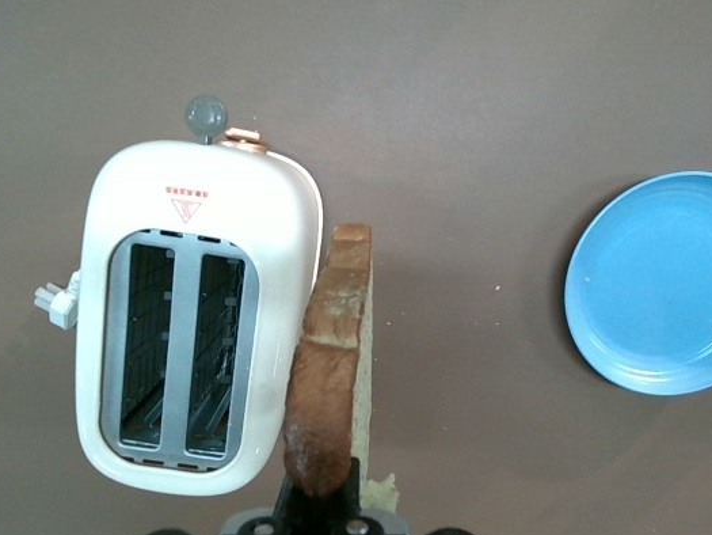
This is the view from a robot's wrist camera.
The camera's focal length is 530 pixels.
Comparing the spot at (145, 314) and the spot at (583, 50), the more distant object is the spot at (583, 50).
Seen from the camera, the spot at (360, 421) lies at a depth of 17 cm.
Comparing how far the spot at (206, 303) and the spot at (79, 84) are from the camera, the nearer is the spot at (206, 303).
